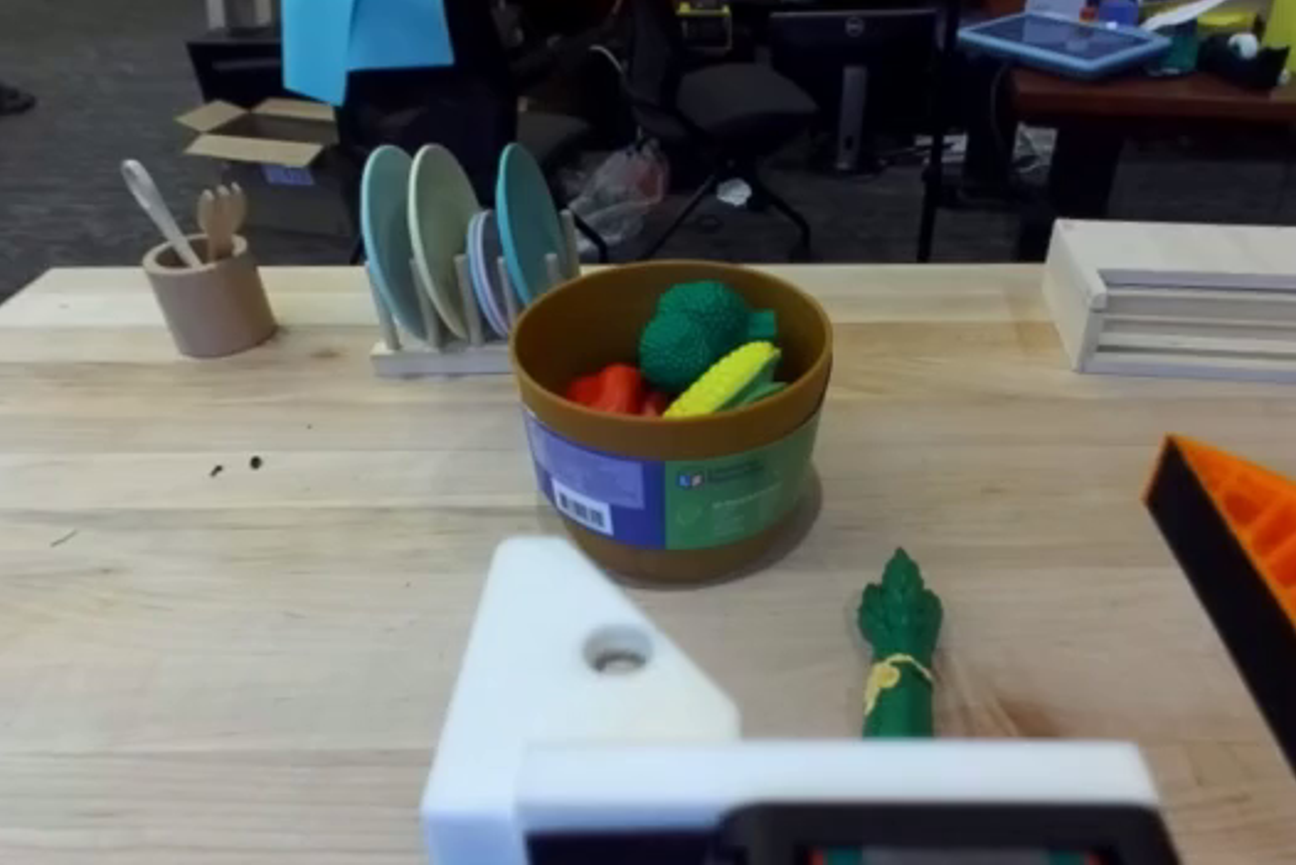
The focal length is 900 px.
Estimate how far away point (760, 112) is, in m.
2.315
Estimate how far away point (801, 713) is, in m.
0.347
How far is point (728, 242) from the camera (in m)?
2.801
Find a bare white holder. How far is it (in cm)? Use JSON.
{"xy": [457, 356], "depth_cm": 53.6}
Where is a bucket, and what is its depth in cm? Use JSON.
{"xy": [676, 491], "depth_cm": 35.8}
